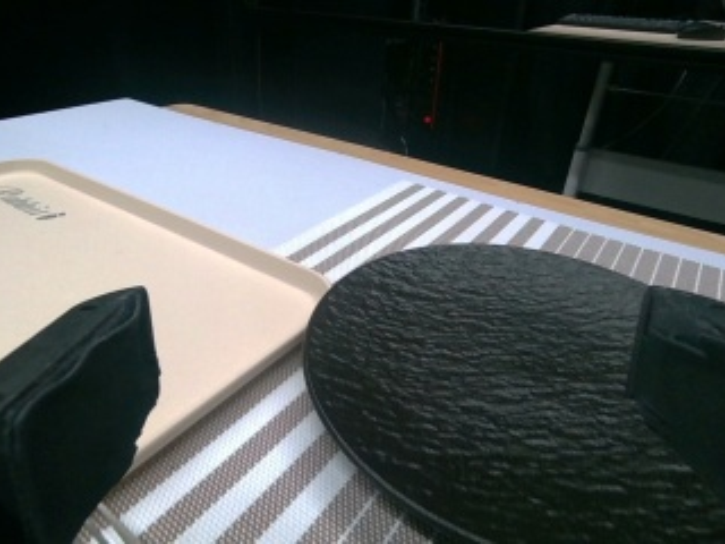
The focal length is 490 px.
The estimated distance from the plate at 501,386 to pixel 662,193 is 153.3 centimeters.
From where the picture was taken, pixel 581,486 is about 18.2 centimeters away.
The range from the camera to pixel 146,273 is 30.8 centimeters.
